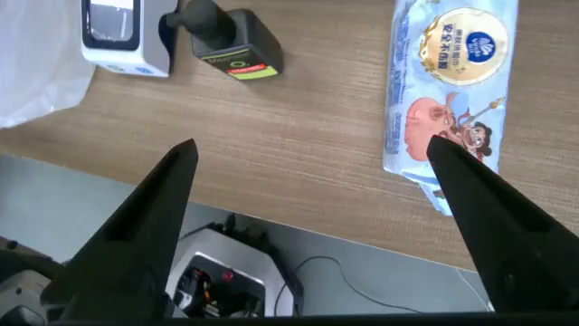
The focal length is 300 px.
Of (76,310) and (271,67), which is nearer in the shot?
(76,310)

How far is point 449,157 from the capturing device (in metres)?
0.11

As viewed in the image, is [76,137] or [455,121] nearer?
[455,121]

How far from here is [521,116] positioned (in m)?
0.31

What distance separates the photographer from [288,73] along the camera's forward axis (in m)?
0.37

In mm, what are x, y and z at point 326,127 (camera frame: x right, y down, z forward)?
(46, -41, 356)

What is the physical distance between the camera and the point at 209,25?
0.817ft

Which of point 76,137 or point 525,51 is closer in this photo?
point 525,51

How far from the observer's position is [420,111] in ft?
0.85

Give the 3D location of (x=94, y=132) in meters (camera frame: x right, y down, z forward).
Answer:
(-0.288, -0.043, 0.436)

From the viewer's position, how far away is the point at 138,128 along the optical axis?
417mm

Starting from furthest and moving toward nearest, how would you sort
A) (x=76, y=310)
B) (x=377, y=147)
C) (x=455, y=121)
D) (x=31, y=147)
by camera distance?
1. (x=31, y=147)
2. (x=377, y=147)
3. (x=455, y=121)
4. (x=76, y=310)

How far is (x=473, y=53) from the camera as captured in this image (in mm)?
257

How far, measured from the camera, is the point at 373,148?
0.34m

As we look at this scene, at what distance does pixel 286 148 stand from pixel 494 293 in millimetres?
296

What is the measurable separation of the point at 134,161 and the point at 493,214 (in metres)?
0.44

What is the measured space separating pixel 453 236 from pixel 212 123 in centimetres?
32.1

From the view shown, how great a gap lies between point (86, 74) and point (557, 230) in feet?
1.72

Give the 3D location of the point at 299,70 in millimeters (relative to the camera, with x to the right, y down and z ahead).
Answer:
(14, -113, 365)

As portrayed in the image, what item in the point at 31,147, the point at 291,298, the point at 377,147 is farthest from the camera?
the point at 291,298

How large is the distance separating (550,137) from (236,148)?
13.68 inches

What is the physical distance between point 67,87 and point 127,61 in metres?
0.13

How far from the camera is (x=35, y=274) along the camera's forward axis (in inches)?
14.78
